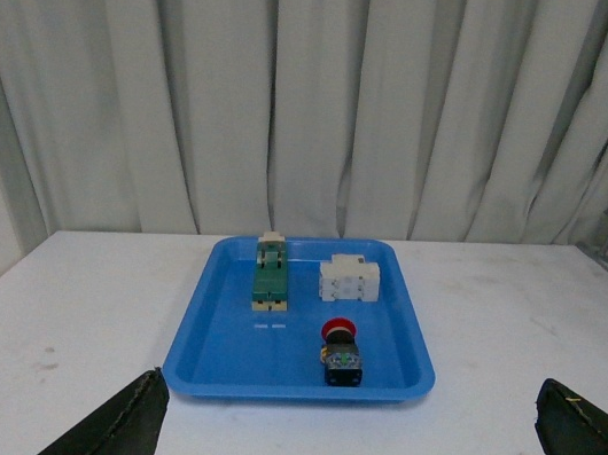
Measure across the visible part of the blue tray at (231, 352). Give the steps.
Real size ≈ 26.0 cm
Edge pixels: (183, 317), (416, 321)
Size in the image = √((416 - 183)² + (321 - 317)²) = 233 px
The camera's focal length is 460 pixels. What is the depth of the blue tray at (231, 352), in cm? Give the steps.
Depth = focal length · real size / size in the image = 460 · 26.0 / 233 = 51.3 cm
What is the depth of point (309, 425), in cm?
43.0
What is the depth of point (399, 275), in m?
0.600
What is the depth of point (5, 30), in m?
0.597
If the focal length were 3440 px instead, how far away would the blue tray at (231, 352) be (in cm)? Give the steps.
Depth = focal length · real size / size in the image = 3440 · 26.0 / 233 = 383.9 cm
